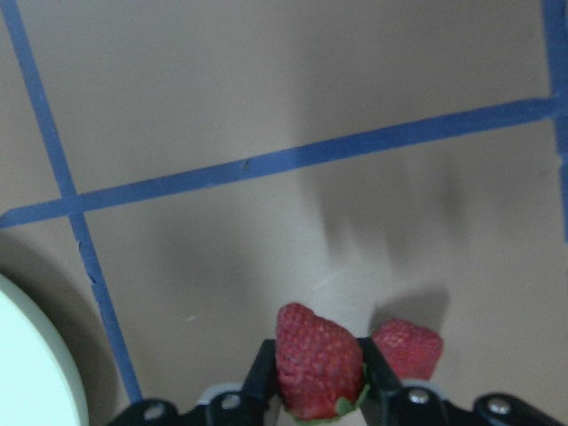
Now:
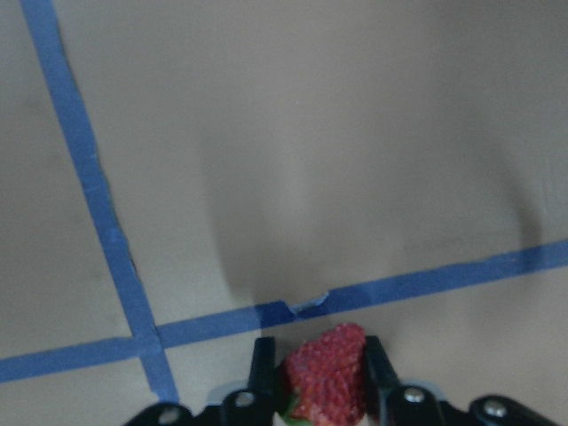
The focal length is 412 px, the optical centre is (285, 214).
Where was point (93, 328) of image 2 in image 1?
[515, 87]
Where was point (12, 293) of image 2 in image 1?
[445, 51]
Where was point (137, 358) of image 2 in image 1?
[552, 118]
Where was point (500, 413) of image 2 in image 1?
on the gripper
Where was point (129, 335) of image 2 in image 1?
[549, 93]
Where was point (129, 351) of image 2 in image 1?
[545, 111]
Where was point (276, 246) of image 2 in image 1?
out of view
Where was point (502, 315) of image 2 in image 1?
out of view
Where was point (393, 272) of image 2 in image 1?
out of view
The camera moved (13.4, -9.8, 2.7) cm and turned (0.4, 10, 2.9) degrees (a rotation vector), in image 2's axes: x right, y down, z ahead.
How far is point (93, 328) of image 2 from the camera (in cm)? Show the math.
Match in image 1: (515, 87)
Lens distortion: small
Corrected for the turn = (515, 87) rotated by (-0.4, -10, -2.9) degrees = (422, 91)
Shift in x = 422 - 93 = 329 px
Pixels from centre = 422 - 285 = 137 px
Depth = (focal length * move right - pixels from centre * move ahead) / shift = (412 * 13.4 - 137 * 2.7) / 329 = (5520.8 - 369.9) / 329 = 5150.9 / 329 = 15.7 cm
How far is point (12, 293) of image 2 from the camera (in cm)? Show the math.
Match in image 1: (445, 51)
Lens distortion: small
Corrected for the turn = (445, 51) rotated by (-0.4, -10, -2.9) degrees = (359, 56)
Shift in x = 359 - 12 = 347 px
Pixels from centre = 359 - 285 = 74 px
Depth = (focal length * move right - pixels from centre * move ahead) / shift = (412 * 13.4 - 74 * 2.7) / 347 = (5520.8 - 199.8) / 347 = 5321 / 347 = 15.3 cm
